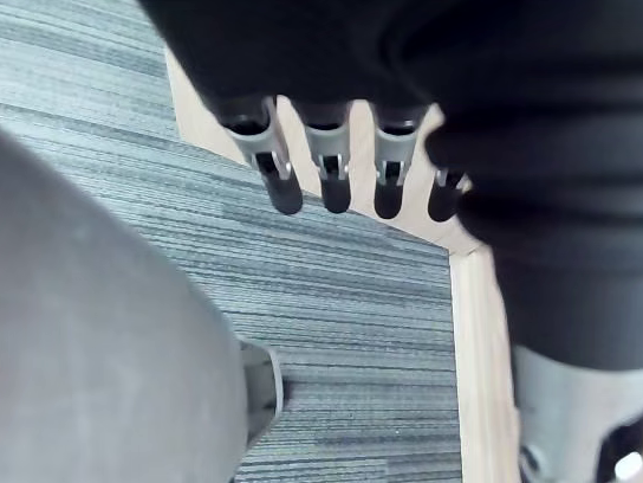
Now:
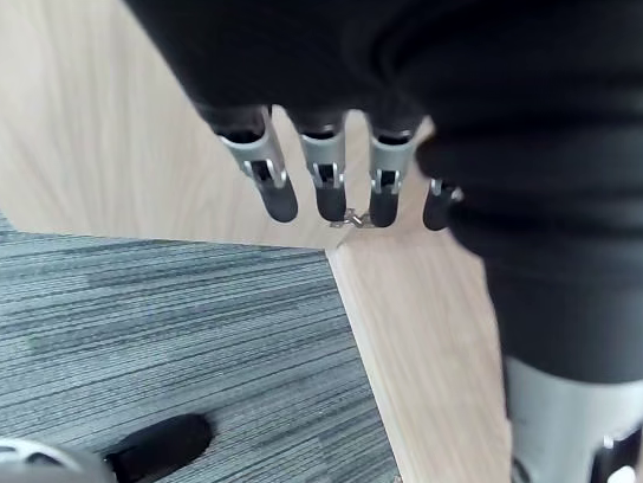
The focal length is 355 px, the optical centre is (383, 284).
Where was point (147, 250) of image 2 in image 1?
hidden
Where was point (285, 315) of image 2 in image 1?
[390, 309]
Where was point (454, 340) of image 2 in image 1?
hidden
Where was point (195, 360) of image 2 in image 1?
[292, 323]
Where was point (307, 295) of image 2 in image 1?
[419, 297]
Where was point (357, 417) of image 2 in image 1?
[435, 455]
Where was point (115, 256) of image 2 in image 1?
[254, 195]
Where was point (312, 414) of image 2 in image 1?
[388, 430]
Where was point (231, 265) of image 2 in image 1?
[354, 240]
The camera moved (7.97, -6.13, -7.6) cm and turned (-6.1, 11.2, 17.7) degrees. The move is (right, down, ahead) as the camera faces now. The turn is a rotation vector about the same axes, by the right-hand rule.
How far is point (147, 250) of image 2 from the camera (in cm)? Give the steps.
Same point in image 1: hidden, so can't triangulate
Depth ~ 55.6 cm
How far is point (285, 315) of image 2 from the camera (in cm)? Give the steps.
Same point in image 1: (390, 309)
Lens distortion: small
Corrected for the turn = (390, 309) rotated by (6.1, -11.2, -17.7) degrees = (323, 279)
Parallax in x = 323 - 285 = 38 px
Pixels from centre = 323 - 383 = -60 px
Depth = (focal length * move right - pixels from centre * move ahead) / parallax = (355 * 7.97 - (-60) * (-7.6)) / 38 = (2829.35 - 456) / 38 = 2373.35 / 38 = 62.5 cm
